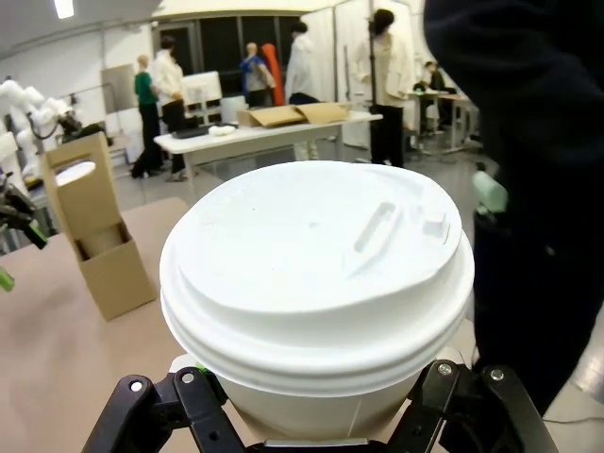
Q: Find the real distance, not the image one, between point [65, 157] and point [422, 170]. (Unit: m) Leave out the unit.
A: 3.792
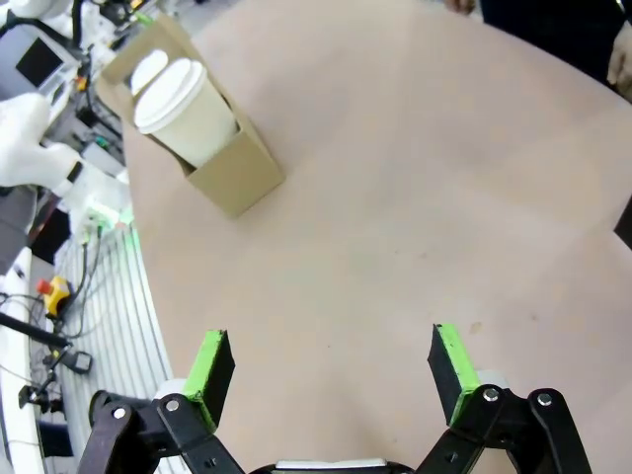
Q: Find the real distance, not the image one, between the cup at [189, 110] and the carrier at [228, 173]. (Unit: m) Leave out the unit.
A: 0.089
